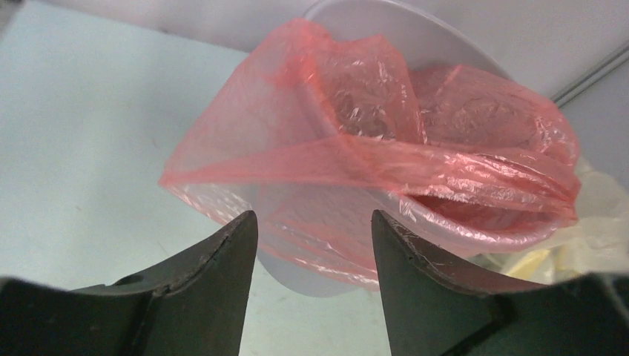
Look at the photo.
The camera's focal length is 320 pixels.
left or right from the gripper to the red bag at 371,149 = right
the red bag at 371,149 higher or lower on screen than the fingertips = higher
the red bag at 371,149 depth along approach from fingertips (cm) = 4.8
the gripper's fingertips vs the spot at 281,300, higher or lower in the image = higher
